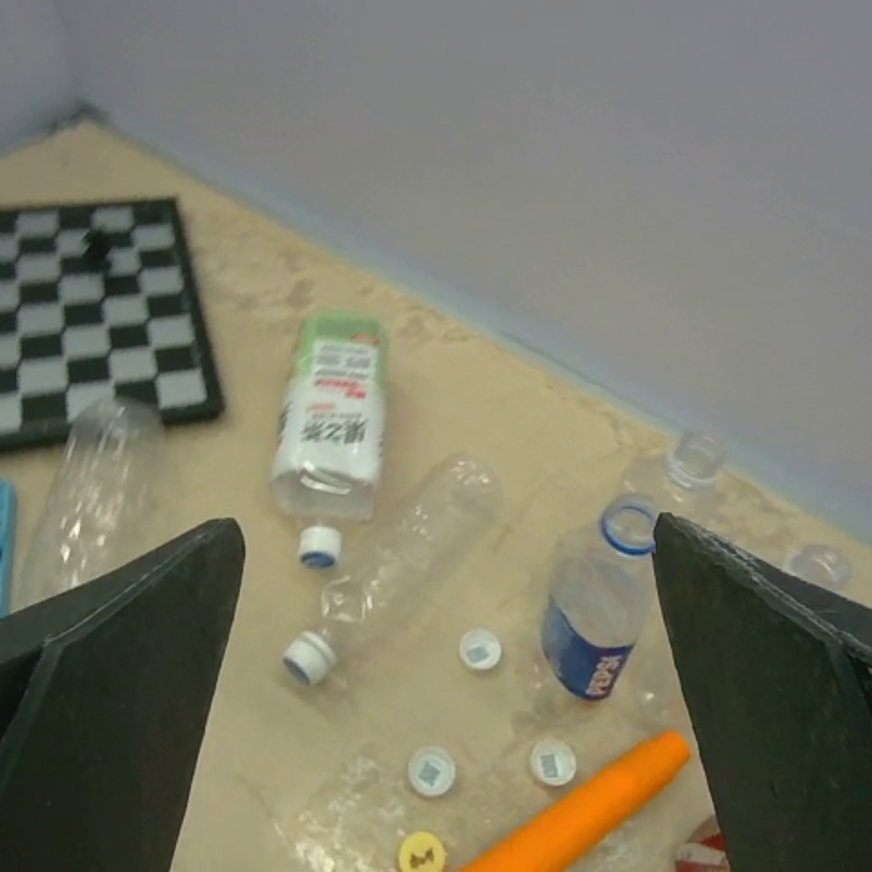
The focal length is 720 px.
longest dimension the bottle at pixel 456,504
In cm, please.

about 20.9 cm

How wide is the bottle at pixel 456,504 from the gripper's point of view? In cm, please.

about 5.4 cm

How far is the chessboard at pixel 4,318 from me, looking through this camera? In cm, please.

about 62.6 cm

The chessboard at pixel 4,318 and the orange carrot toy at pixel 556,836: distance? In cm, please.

about 61.0 cm

